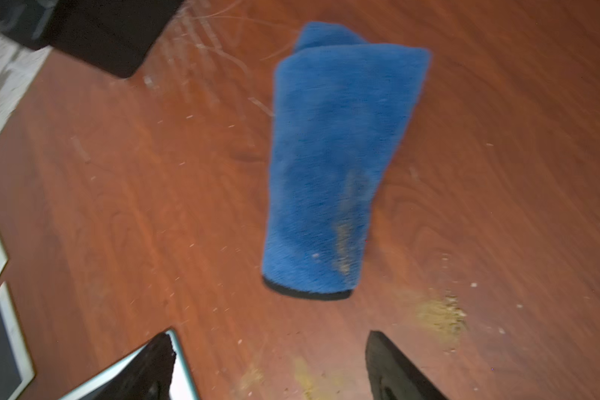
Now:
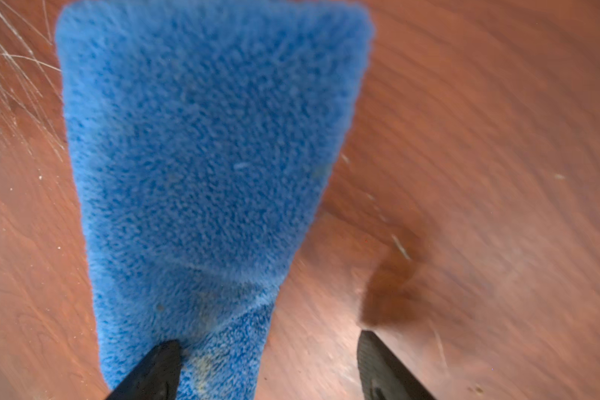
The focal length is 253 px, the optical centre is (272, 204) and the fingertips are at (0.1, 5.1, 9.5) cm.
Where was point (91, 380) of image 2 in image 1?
[162, 268]
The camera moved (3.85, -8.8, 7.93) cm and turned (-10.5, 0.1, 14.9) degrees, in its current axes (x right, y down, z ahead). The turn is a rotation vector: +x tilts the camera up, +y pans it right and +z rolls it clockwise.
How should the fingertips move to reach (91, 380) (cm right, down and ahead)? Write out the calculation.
Same point in image 1: (162, 268)
Lens distortion: small
Without the rotation = (162, 268) rotated by (10.5, -0.1, -14.9) degrees = (179, 246)
Disparity in y = 246 − 380 = -134 px
Pixels from centre = 246 − 204 = 42 px
Depth = (focal length × move down − pixels from centre × move ahead) / disparity = (253 × (-8.8) − 42 × 7.93) / (-134) = (-2226.4 − 333.06) / (-134) = -2559.46 / (-134) = 19.1 cm
Right of the camera ≈ -13.6 cm
Down from the camera ≈ 12.4 cm
From the fingertips = (right, down, depth) − fingertips = (-13.6, 12.4, 19.1) − (0.1, 5.1, 9.5) = (-13.7, 7.3, 9.6) cm
Would the fingertips close on that exact spot? no
